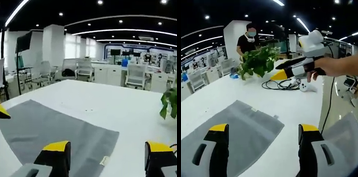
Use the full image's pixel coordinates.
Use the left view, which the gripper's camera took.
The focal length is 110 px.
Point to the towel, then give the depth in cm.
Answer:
[53,129], 44.4 cm

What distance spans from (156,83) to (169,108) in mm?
2055

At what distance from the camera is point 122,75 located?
2.764 meters

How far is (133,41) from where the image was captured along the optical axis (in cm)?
551.3

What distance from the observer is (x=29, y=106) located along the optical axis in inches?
26.22

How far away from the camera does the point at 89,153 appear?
1.033 ft

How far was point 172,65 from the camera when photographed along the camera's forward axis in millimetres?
2468

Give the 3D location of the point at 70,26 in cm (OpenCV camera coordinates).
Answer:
(-107.3, -329.4, 497.0)

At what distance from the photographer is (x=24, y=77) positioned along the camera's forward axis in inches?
89.37

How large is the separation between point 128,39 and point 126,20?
6.036 feet

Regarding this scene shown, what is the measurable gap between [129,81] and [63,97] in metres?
2.138

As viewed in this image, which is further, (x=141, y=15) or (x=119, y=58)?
(x=119, y=58)

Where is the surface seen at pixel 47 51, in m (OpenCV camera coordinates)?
(-1.791, -1.599, 4.243)

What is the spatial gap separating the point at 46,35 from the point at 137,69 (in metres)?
4.002

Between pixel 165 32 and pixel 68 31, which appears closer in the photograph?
pixel 165 32

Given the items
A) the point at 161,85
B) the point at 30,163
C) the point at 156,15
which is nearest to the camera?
the point at 30,163

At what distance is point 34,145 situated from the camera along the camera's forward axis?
0.336 meters

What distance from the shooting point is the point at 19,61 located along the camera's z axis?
1.729m
